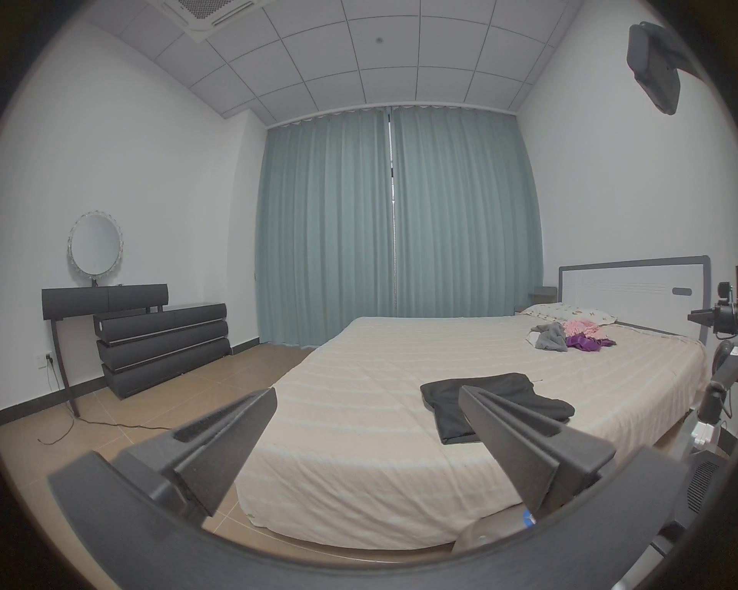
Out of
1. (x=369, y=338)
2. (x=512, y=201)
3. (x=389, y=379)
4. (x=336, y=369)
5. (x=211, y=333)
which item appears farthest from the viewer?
(x=512, y=201)

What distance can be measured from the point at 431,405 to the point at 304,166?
260.1 centimetres

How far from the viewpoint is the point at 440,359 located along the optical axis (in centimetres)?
71.4

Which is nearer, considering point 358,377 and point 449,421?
point 449,421

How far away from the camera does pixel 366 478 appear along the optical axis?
26.7 centimetres

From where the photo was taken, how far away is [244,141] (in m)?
1.731

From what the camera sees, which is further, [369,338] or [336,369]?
[369,338]

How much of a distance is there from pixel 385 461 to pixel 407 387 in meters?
0.253

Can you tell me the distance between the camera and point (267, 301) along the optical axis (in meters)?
2.218

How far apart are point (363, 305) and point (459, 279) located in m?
1.021

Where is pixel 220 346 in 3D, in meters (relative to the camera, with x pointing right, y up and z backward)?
(-1.466, -0.504, -1.655)

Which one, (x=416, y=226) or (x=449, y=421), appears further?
(x=416, y=226)

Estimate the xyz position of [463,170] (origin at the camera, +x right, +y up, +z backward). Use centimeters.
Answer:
(103.3, 135.7, -181.8)

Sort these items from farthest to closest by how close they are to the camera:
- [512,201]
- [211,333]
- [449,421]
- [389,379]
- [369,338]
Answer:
[512,201] → [211,333] → [369,338] → [389,379] → [449,421]

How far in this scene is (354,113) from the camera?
193.1cm

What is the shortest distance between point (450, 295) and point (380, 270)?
758 mm

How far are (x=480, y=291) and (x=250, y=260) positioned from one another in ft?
8.437

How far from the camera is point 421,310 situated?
6.474 ft

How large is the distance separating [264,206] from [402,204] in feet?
5.420

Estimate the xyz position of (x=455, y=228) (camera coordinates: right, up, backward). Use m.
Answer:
(0.883, 0.686, -1.874)

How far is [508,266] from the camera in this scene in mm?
1830

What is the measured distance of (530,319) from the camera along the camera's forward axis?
1.324m

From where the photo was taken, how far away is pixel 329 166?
2.013m
